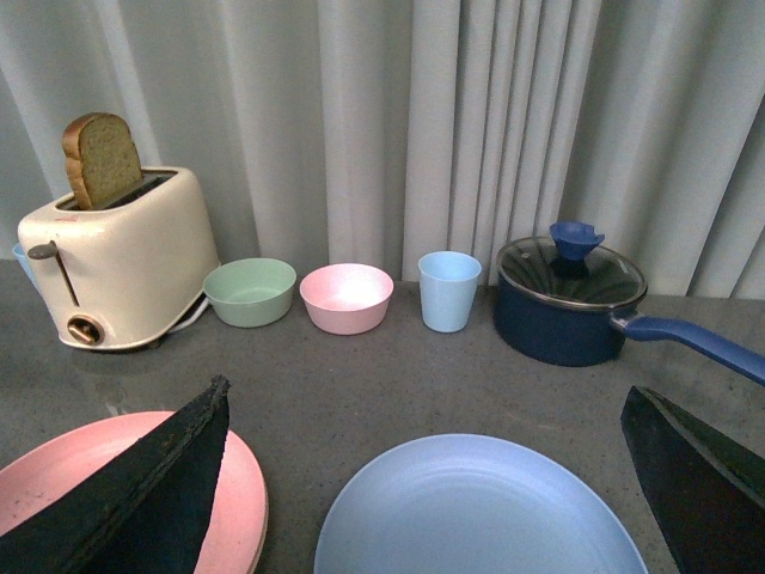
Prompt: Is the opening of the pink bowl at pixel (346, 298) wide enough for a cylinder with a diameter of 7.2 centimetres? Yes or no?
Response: Yes.

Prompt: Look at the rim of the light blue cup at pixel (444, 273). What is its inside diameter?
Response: 7.3 centimetres.

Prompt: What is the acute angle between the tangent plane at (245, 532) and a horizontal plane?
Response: 23 degrees.

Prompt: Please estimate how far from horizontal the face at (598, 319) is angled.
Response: 87 degrees.

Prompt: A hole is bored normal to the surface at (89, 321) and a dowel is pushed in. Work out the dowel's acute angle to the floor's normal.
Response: 82 degrees.

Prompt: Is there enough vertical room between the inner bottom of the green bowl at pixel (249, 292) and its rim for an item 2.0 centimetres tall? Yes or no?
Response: Yes.

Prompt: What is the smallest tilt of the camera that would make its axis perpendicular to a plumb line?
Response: 30 degrees.

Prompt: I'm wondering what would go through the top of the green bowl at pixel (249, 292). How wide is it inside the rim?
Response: 11.1 centimetres.

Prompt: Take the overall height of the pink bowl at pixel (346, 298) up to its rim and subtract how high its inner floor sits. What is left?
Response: 4.0 centimetres.

